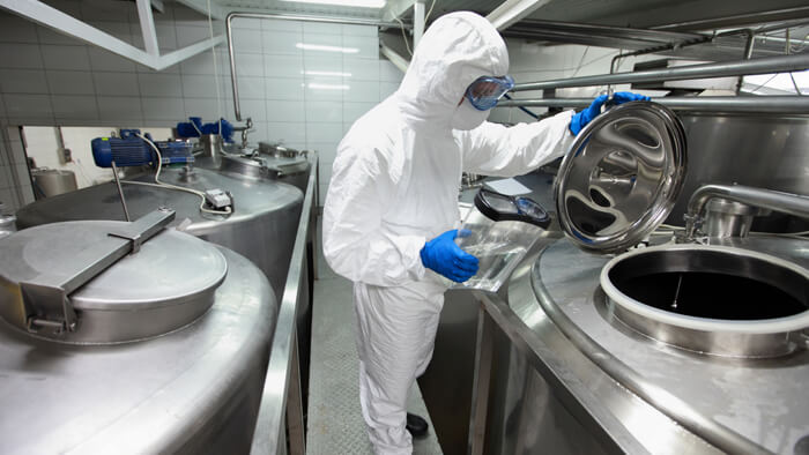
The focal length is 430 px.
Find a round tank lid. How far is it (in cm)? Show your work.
Pixel: (621, 177)
Edges: (578, 245), (663, 106)
Size in the image = sqrt((663 - 578)**2 + (245 - 106)**2) = 163 px
Actual size ~ 44.3 cm
Depth = focal length * actual size / size in the image = 430 * 44.3 / 163 = 116.9 cm
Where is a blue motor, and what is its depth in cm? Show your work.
Pixel: (136, 150)
Edges: (93, 149), (190, 151)
Size in the image = sqrt((190 - 93)**2 + (151 - 149)**2) = 97 px
Actual size ~ 32.5 cm
Depth = focal length * actual size / size in the image = 430 * 32.5 / 97 = 144.1 cm
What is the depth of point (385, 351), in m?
1.38
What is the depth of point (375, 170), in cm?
120.9
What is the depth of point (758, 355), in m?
0.77
